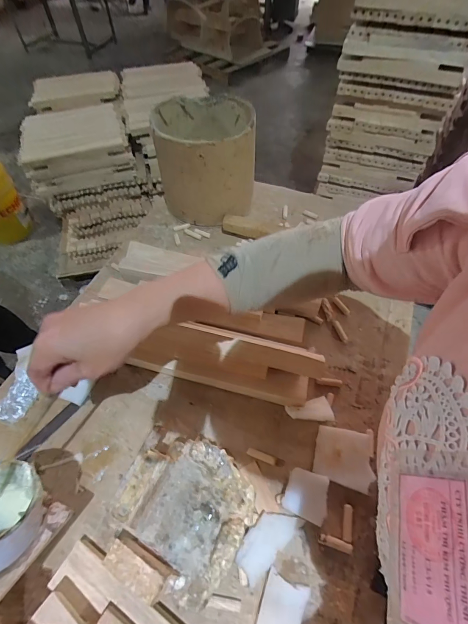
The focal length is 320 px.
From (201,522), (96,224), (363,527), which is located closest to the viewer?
(201,522)

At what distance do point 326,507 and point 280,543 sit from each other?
0.07 meters

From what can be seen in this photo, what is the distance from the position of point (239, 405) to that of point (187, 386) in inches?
3.58

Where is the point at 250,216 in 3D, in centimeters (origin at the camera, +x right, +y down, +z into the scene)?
(3.8, -22.5, 75.1)

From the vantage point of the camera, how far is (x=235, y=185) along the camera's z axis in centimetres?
66.4

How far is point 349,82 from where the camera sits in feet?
3.84

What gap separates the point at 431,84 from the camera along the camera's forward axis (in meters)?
1.10

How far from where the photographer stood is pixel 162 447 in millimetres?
458

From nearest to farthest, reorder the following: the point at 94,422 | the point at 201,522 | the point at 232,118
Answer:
the point at 201,522, the point at 94,422, the point at 232,118

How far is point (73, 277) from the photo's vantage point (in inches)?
65.13

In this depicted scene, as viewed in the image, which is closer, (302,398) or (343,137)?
(302,398)

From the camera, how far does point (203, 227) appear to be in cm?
72.7

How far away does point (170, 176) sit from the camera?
0.64 m

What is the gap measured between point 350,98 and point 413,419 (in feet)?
4.48

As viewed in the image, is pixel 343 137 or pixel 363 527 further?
pixel 343 137

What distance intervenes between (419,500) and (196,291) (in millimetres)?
215

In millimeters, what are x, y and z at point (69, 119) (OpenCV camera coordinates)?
(-672, -786, 1301)

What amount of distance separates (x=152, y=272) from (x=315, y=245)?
382 millimetres

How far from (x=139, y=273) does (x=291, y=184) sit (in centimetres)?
237.8

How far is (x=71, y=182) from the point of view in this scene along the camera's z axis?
135.6 cm

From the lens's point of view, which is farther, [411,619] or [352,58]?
[352,58]

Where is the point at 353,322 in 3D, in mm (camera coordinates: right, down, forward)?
(216, 19, 573)

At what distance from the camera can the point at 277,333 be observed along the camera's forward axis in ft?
1.75
